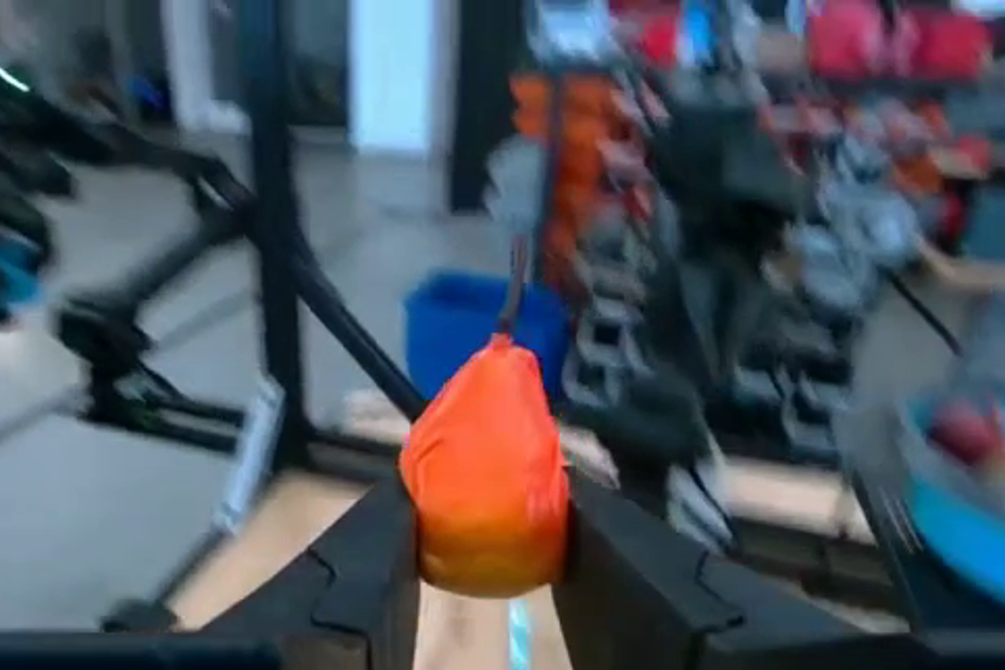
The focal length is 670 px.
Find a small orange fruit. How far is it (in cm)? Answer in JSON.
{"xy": [487, 473], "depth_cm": 9.3}
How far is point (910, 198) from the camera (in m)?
1.744
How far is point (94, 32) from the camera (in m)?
4.939
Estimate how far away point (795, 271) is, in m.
1.909
